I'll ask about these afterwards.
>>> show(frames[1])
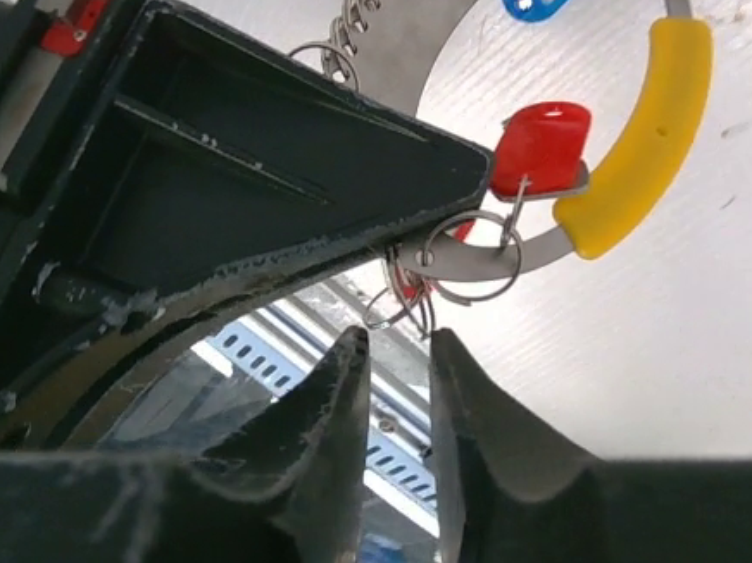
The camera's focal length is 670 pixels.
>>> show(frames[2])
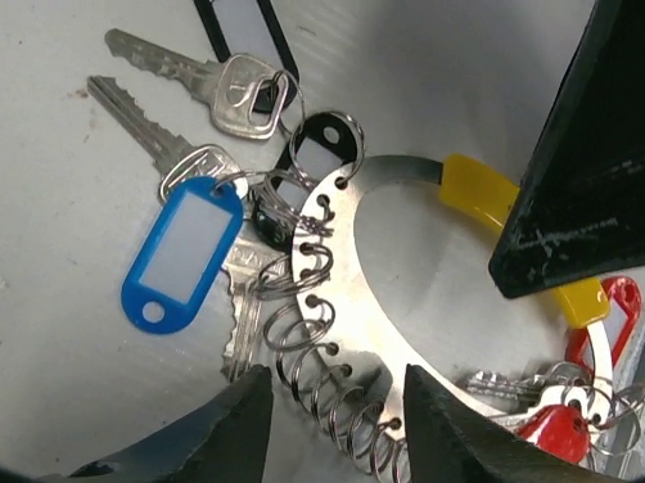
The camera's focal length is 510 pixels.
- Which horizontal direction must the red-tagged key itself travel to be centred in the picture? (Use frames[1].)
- Left
